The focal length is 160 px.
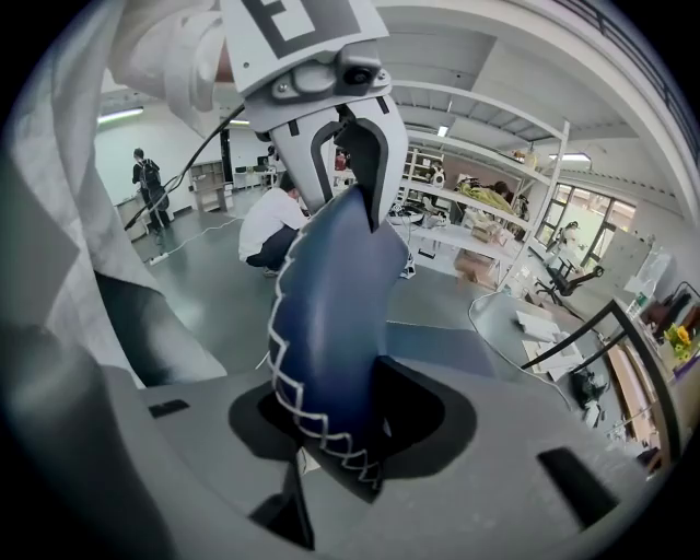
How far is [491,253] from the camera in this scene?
129.7 cm

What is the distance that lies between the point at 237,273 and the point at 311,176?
5.010 feet

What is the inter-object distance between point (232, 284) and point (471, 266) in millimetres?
2421

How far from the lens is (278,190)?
0.984m

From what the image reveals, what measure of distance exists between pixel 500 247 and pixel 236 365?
244.9cm

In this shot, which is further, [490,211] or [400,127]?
[490,211]

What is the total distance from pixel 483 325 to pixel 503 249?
94.5 cm

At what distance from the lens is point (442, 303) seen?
123.2 centimetres

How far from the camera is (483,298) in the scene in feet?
4.306

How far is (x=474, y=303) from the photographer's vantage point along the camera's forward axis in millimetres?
1249

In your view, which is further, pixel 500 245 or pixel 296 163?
pixel 500 245

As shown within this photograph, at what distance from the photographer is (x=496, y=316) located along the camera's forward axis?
1134mm

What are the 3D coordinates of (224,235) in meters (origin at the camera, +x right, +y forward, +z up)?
(-1.717, 1.865, 0.519)

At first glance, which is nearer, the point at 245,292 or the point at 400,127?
the point at 400,127

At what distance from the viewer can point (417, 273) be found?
1.517 meters

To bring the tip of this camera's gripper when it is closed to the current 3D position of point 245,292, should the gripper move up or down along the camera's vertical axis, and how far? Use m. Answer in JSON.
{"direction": "down", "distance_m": 0.086}

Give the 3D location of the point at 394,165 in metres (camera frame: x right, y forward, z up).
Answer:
(0.034, 0.118, 0.088)

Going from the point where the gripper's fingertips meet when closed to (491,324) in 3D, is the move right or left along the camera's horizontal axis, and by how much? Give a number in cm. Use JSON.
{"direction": "right", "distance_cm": 112.8}

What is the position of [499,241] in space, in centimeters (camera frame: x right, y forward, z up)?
(161.1, 143.8, 36.3)

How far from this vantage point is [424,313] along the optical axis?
1147 mm

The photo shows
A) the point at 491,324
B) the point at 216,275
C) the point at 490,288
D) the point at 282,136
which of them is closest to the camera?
the point at 282,136

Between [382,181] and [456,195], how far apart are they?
1516 millimetres

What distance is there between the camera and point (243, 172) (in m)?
5.735

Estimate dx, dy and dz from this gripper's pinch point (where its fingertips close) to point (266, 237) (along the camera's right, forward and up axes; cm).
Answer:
(-56.2, 89.9, 29.4)

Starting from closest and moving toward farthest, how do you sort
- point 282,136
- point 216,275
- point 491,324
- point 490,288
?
point 282,136, point 491,324, point 216,275, point 490,288

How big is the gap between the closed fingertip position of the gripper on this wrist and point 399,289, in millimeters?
1288

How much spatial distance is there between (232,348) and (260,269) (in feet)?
2.457
